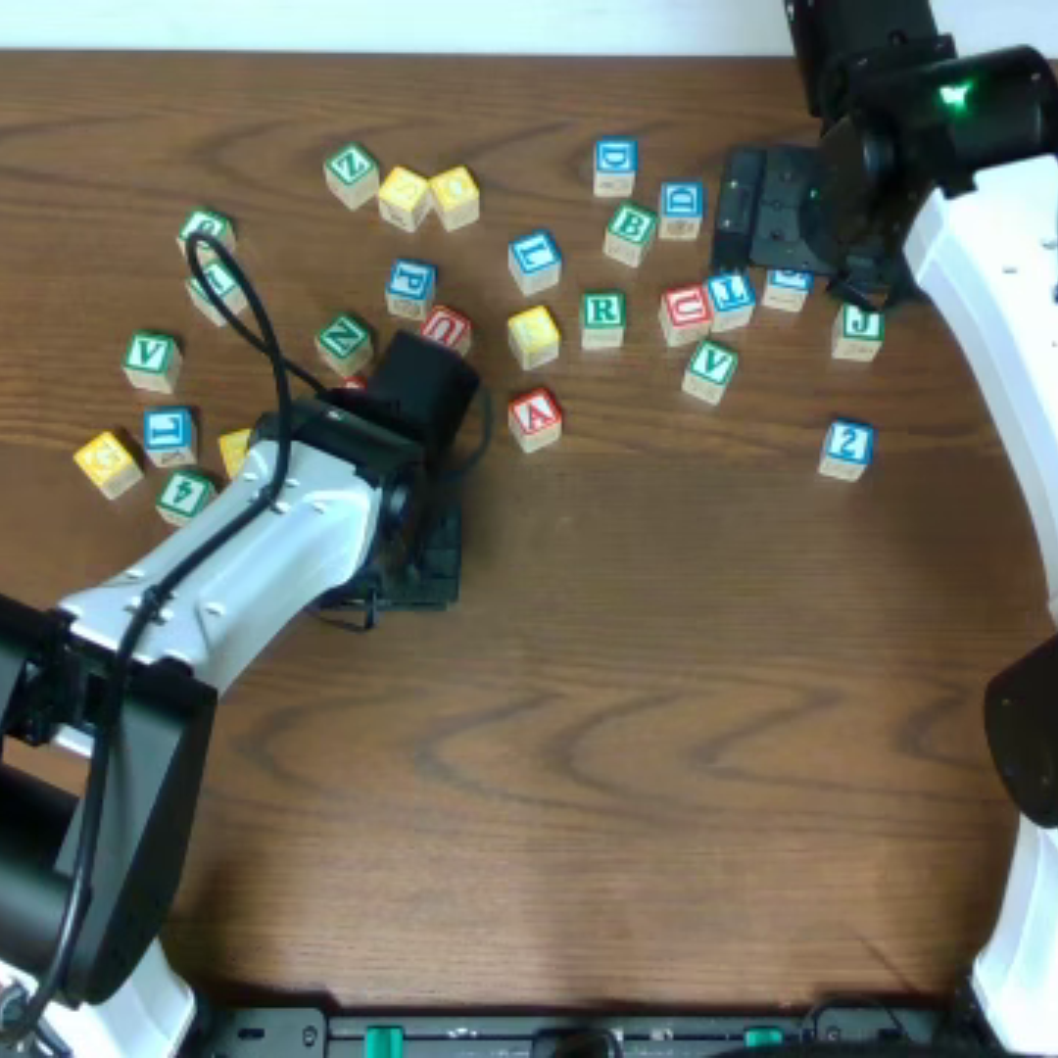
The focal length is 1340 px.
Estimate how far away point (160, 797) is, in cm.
44.7
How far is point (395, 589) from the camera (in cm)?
80.0
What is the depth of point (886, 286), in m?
0.716
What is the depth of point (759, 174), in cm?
73.7
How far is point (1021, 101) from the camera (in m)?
0.533
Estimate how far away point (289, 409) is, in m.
0.644
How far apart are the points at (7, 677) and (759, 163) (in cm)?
48.7
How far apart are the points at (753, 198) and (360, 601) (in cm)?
32.5
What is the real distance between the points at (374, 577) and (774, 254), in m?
0.283
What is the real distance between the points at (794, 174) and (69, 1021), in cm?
53.9
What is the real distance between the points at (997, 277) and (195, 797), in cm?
35.7
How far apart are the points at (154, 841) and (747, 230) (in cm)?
46.4
